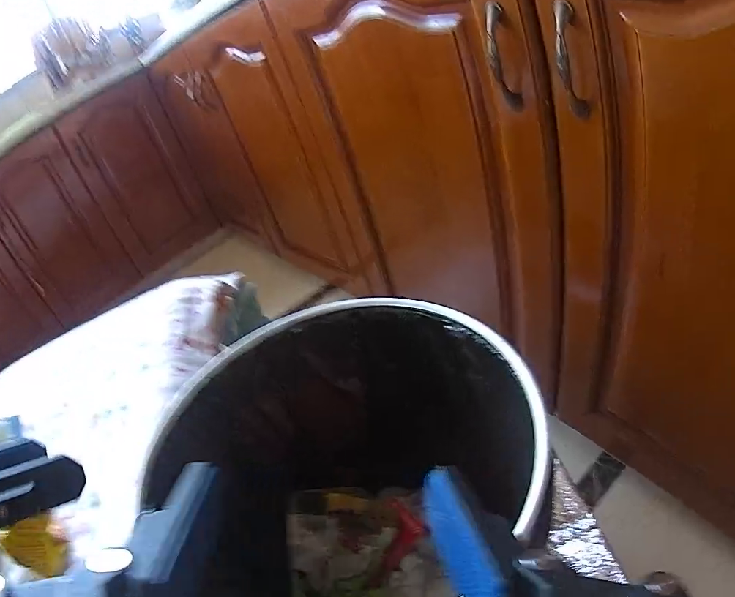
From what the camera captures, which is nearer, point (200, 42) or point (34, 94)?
point (200, 42)

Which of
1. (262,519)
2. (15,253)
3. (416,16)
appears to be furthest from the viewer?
(15,253)

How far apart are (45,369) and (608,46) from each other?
616 mm

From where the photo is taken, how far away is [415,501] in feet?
0.935

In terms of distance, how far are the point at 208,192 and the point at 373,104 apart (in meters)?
1.039

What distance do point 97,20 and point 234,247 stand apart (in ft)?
3.724

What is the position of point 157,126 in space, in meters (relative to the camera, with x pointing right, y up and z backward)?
(-0.678, 0.596, -1.311)

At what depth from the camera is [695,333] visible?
0.377 meters

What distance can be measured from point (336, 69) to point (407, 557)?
23.92 inches

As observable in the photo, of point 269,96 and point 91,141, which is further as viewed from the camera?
point 91,141

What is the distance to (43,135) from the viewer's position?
42.77 inches

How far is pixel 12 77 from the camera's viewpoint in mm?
1253

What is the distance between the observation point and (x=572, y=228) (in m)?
0.453

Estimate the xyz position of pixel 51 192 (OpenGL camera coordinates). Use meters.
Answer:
(-0.994, 0.379, -1.163)

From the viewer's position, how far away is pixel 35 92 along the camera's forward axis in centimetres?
128.2

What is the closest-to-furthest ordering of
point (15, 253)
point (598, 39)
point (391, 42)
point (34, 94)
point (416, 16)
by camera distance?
1. point (598, 39)
2. point (416, 16)
3. point (391, 42)
4. point (15, 253)
5. point (34, 94)

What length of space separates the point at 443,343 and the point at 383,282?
0.644 m

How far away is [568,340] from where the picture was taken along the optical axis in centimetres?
55.3

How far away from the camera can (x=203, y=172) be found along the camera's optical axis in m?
1.373

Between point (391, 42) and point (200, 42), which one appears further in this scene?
point (200, 42)

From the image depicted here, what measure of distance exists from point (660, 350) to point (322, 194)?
0.664 metres

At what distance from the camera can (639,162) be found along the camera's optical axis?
0.341 meters

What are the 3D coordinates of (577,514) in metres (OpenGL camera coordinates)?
(0.216, -0.204, -0.374)
